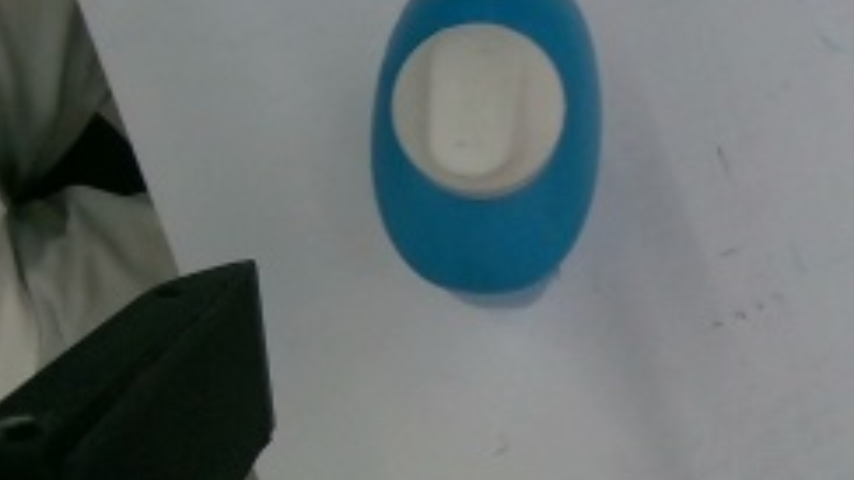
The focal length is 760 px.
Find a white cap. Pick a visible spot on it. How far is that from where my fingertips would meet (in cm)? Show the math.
Where the fingertips would meet: at (604, 306), depth ≈ 11.2 cm
White cap: at (477, 96), depth ≈ 13.6 cm
Forward = object depth - fingertip depth = 13.6 - 11.2 = 2.4 cm
Right of the fingertips ≈ -2.1 cm
Down from the fingertips ≈ -3.6 cm
Distance = sqrt(forward^2 + right^2 + down^2) = sqrt(2.4^2 + (-2.1)^2 + (-3.6)^2) = 4.8 cm
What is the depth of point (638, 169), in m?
0.335
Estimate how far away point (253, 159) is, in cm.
33.1
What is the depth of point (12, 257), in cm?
42.9
